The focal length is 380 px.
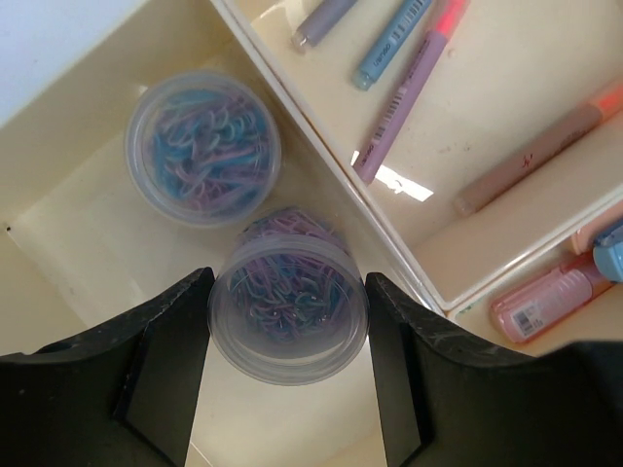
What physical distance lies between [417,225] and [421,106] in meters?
0.060

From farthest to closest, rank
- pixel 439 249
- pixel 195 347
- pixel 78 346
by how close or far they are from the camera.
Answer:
1. pixel 439 249
2. pixel 195 347
3. pixel 78 346

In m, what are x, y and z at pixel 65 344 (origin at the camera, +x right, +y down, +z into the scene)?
(-0.049, 0.022, 0.078)

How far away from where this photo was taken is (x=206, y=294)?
13.5cm

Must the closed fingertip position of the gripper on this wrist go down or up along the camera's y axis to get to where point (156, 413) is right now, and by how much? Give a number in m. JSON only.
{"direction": "down", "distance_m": 0.026}

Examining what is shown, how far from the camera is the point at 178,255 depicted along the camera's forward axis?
203 mm

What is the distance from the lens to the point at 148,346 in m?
0.085

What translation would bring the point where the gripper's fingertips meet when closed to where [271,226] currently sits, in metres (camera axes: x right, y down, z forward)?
(-0.008, -0.021, 0.010)

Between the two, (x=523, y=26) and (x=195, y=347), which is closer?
(x=195, y=347)

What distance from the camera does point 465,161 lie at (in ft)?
0.637

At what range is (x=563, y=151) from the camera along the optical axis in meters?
0.187

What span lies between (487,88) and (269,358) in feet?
0.540

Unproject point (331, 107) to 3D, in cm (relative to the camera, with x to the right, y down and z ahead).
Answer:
(1.4, -6.4, 18.9)

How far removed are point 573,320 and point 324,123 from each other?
16.1cm

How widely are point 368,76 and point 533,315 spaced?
0.147 m

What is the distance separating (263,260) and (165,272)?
8.7 centimetres

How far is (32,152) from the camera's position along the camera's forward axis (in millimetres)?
153

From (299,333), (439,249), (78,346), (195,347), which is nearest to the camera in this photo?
(78,346)

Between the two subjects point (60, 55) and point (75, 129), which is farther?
point (60, 55)

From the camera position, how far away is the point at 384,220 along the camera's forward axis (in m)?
0.132

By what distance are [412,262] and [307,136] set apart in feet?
0.185

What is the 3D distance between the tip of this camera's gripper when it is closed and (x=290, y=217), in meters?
0.033

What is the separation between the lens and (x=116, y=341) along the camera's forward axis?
0.079m

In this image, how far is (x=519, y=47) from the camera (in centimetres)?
18.5

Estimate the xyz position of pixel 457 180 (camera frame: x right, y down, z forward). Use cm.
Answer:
(7.9, -2.9, 19.6)

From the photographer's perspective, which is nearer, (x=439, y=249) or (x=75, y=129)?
(x=75, y=129)

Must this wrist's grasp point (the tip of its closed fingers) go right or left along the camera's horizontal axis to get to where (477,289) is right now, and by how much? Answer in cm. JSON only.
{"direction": "right", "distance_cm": 6.8}
